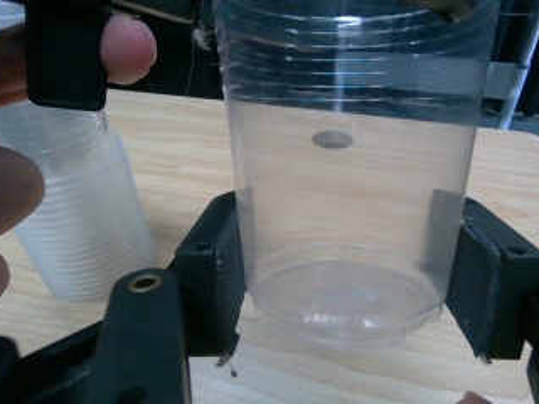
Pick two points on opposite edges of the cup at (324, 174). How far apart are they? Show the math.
Real size ≈ 4.8 cm
Endpoints: (236, 174), (467, 174)
Size in the image = 467 - 236 = 231 px
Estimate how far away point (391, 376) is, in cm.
19.7
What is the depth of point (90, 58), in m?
0.094
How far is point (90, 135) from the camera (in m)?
0.194
